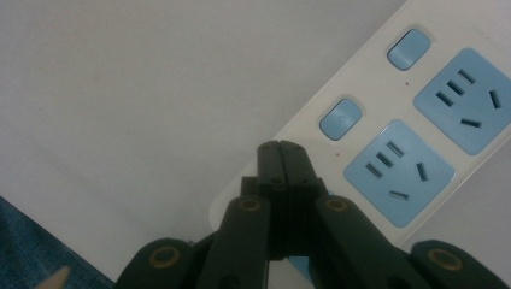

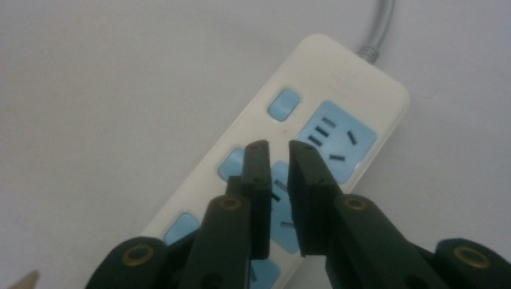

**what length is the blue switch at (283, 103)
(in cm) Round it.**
2

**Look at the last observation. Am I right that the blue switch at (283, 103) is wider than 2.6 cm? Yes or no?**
No

